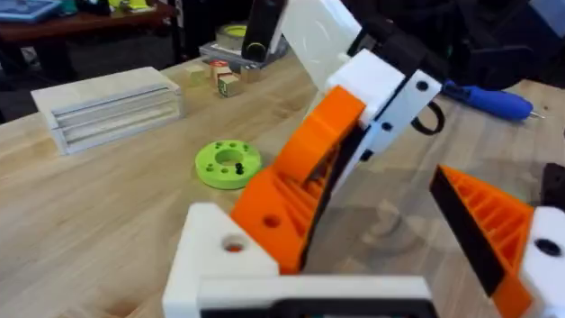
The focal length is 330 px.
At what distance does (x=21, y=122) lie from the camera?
505 millimetres

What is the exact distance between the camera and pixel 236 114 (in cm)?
56.8

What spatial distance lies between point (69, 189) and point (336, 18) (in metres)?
0.36

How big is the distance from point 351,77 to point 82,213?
34.0 cm

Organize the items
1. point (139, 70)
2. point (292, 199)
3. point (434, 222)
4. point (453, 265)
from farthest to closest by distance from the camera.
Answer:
1. point (139, 70)
2. point (434, 222)
3. point (453, 265)
4. point (292, 199)

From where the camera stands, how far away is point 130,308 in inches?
11.25

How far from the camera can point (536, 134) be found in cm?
58.7

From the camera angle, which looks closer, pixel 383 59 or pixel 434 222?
pixel 383 59

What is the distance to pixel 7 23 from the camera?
1164mm

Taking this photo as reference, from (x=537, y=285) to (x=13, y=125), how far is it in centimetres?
63.3

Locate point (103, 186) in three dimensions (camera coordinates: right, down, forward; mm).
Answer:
(-222, 34, 405)

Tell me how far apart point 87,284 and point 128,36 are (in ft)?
12.02

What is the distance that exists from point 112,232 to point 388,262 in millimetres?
295

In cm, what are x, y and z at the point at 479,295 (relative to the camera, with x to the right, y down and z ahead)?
(19.3, 13.4, 32.1)

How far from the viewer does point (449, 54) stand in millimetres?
280

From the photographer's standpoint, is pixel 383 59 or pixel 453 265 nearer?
pixel 383 59

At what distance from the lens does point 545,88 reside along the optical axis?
29.95 inches

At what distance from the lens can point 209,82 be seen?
2.171 ft

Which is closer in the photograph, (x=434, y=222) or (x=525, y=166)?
(x=434, y=222)

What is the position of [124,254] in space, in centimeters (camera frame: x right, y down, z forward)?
(-16.0, 9.7, 32.9)

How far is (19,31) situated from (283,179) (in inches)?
55.33

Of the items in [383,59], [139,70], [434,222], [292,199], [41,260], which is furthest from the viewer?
[139,70]

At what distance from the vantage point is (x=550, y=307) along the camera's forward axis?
97mm
